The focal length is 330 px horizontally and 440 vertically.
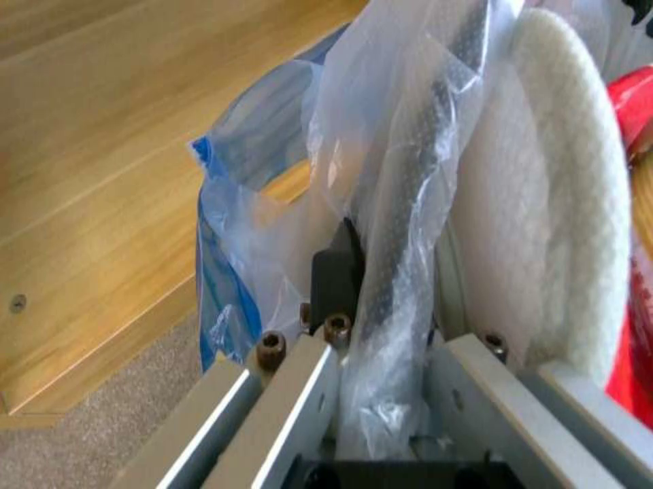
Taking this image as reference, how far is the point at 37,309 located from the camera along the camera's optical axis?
0.31 meters

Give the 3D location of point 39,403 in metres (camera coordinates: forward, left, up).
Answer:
(0.307, 0.267, -0.110)

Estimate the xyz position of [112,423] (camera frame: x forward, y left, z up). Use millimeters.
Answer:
(371, 240, -149)

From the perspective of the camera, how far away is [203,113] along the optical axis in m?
0.40

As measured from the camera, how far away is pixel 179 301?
0.36 m

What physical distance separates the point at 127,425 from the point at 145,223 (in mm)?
176

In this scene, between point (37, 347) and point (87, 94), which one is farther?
point (87, 94)

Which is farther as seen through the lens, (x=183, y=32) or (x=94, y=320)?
(x=183, y=32)

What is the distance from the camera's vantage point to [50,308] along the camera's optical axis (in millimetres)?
314

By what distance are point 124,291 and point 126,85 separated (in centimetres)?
19.6

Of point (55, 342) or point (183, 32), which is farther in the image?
point (183, 32)

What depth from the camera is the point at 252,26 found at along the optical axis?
0.44 m

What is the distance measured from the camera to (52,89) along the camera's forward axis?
0.38 meters

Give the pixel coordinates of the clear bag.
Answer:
[286, 203]

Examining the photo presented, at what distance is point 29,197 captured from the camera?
341mm

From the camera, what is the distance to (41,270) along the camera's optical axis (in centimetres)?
32.2

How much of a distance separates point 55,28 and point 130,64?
9.7 centimetres

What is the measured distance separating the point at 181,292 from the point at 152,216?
69 mm

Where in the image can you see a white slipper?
[564, 203]
